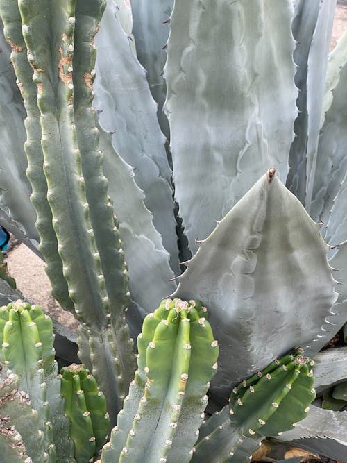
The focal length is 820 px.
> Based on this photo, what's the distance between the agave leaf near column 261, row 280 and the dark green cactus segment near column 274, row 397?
roughly 0.166m
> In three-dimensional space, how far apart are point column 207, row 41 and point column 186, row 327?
roughly 0.417m
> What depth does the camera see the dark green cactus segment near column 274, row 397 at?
roughly 1.059m
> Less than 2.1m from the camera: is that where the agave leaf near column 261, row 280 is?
yes
